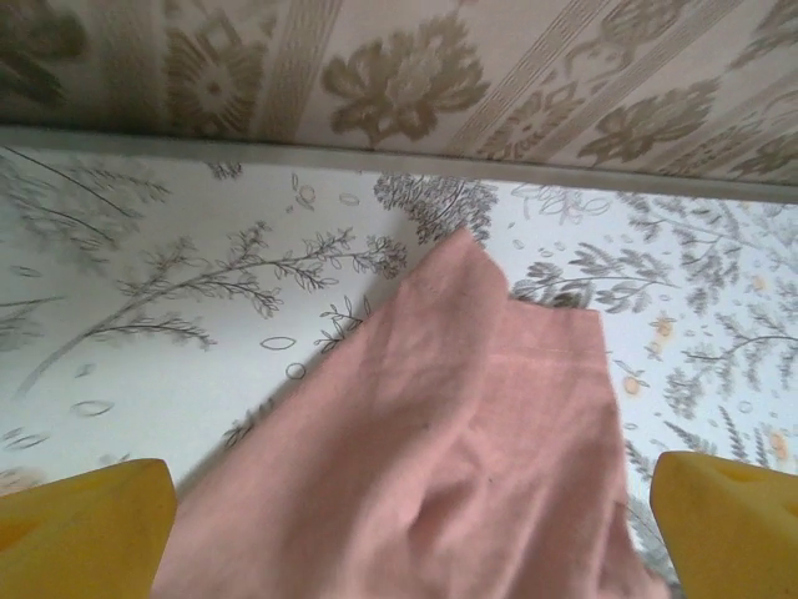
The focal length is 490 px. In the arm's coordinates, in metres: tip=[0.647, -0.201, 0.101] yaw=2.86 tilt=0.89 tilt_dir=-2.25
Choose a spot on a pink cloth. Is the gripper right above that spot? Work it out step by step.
Pink cloth: pixel (442, 462)
Going straight down, the gripper lands at: (313, 479)
Offset right in the image: about 0.048 m
Offset up in the image: about 0.004 m
Image right, in the arm's axes = (cos(yaw), sin(yaw)) = (cos(2.86), sin(2.86)) = (-0.961, 0.278)
Image up, in the arm's axes = (-sin(yaw), cos(yaw)) = (-0.278, -0.961)
Move = offset right * image right + offset up * image up = 0.048 * (-0.961, 0.278) + 0.004 * (-0.278, -0.961) = (-0.047, 0.010) m
Target = tip + move = (0.647, -0.201) + (-0.047, 0.010) = (0.600, -0.191) m
Length of the move = sqrt((-0.047)^2 + 0.010^2) = 0.048 m
Lined up (within 0.02 m)? 0.048 >= 0.02, so no
